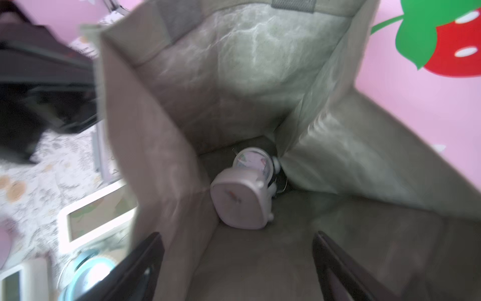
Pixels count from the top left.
the pink clock approach depth from fingertips = 13.4 cm
the pink clock side-to-side offset from the gripper axis = right: 0.6 cm
